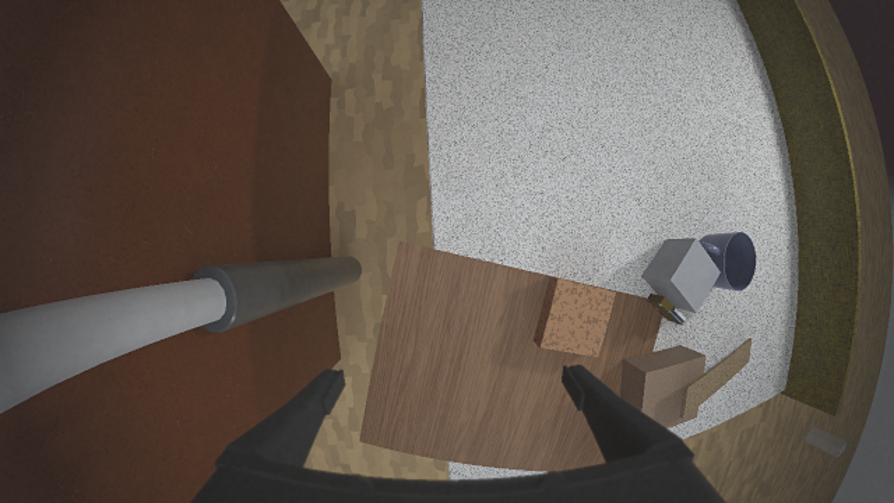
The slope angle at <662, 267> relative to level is 90°.
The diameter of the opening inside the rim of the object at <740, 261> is 7.6 cm.
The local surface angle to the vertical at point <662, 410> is 90°.
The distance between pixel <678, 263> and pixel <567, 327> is 15.3 cm.
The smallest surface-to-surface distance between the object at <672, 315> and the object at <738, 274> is 6.8 cm.
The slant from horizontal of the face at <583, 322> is 0°.
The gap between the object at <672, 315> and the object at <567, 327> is 6.8 cm.
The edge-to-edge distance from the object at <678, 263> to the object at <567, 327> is 5.8 cm.
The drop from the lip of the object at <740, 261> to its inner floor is 6.1 cm.
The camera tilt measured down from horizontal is 89°.
